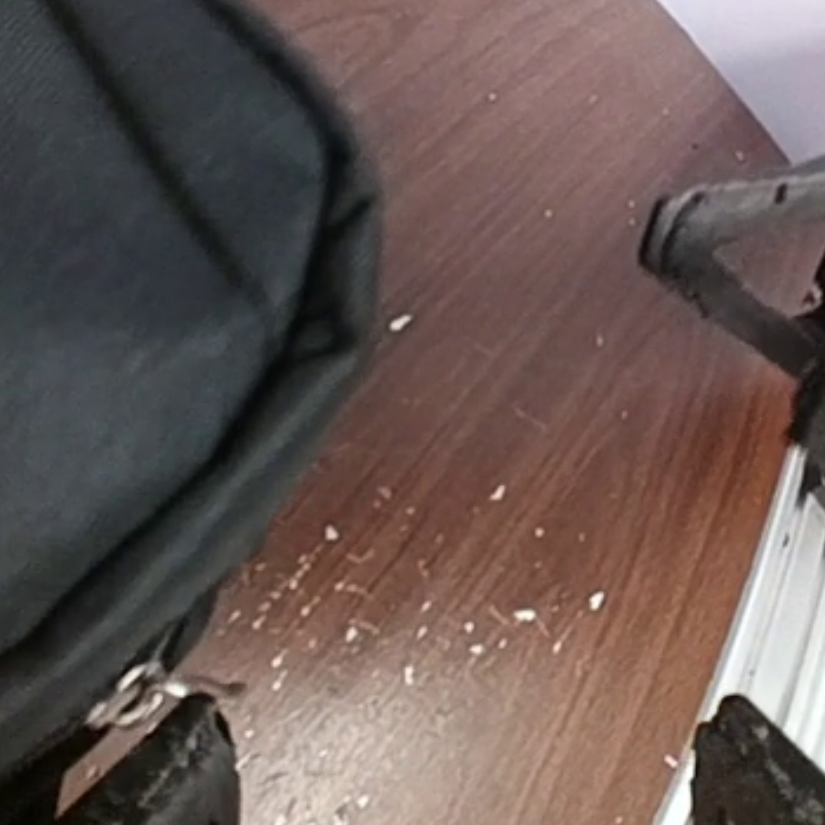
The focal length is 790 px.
Query: What tool-frame translation puts the tip on the bag at column 31, row 213? [mm] A rough figure will do.
Result: left 32, up 73, back 12
